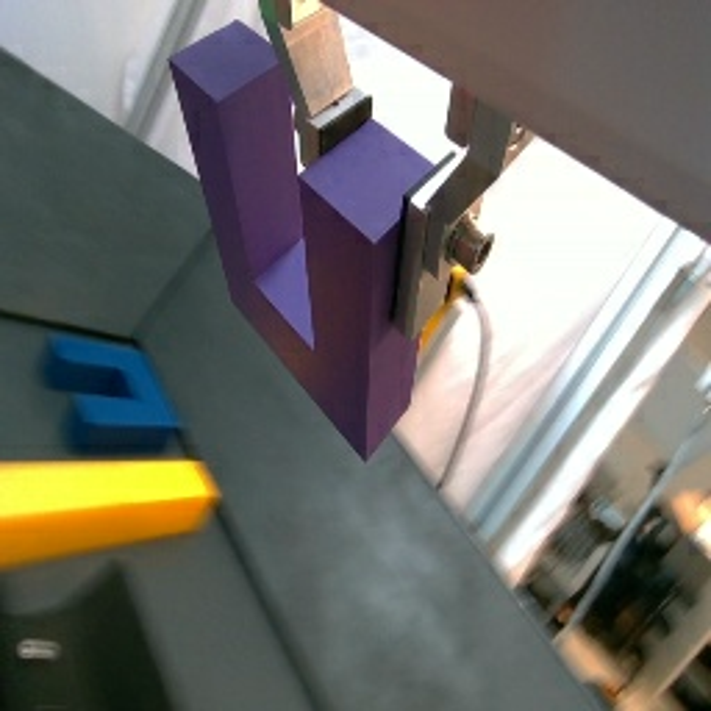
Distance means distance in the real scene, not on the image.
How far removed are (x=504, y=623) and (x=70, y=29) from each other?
1.001 metres

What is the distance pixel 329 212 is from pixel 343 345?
0.136 feet

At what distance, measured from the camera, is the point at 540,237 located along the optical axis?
1.861 ft

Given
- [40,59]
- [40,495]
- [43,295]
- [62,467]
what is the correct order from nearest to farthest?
1. [40,495]
2. [62,467]
3. [43,295]
4. [40,59]

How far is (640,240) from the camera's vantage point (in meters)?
0.506

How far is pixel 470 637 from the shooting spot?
415 mm

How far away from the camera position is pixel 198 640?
1.160 feet

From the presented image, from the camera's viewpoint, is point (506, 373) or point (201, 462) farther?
point (506, 373)

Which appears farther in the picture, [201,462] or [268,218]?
[201,462]

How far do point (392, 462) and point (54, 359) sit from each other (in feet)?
1.176

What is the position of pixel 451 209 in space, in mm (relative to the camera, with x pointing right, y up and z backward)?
(26, 28, -107)

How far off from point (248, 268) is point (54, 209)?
422mm

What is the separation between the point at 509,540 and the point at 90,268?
555 mm

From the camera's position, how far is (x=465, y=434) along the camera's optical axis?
0.535 meters

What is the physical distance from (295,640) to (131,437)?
8.59 inches

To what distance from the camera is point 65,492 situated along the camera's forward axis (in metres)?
0.315

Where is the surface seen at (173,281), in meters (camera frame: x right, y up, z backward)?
(-0.247, 0.082, -0.618)

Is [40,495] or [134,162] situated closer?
[40,495]

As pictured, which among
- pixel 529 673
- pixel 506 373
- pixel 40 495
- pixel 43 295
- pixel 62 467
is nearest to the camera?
pixel 40 495

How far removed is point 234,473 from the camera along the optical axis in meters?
0.486

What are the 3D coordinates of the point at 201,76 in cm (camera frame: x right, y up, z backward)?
(-4.9, 7.2, -14.6)

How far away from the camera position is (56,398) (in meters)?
0.422

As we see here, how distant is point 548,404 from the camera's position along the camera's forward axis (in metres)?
0.506
